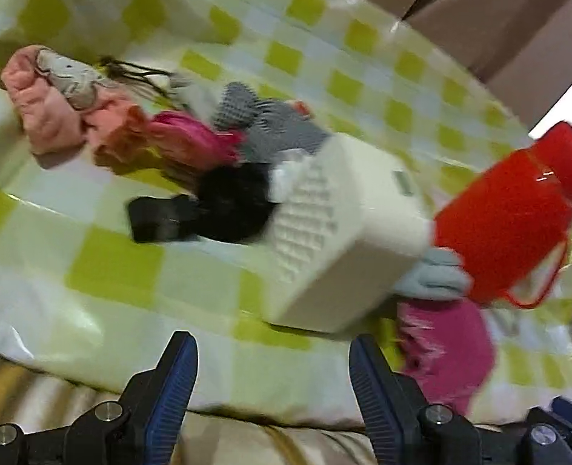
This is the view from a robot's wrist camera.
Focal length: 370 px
### How far is the white box at (339, 236) to point (5, 287) in m?
roughly 0.19 m

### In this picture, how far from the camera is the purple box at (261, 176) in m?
I can't spot any purple box.

### Please report the distance between the lens and point (168, 399). I need it in m.
roughly 0.08 m

